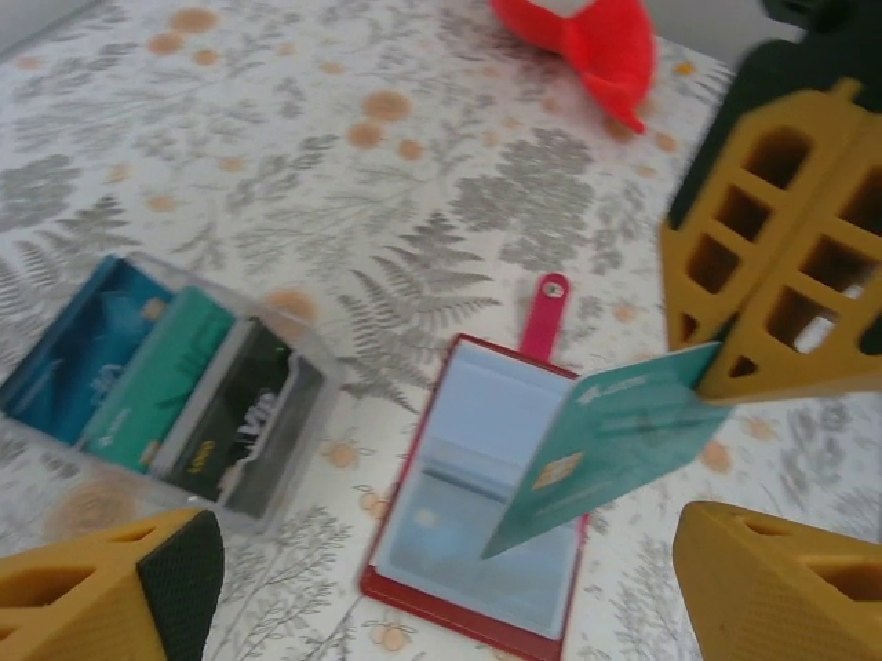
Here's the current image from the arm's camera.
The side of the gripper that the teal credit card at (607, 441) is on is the right.
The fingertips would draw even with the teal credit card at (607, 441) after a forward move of 2.5 cm.
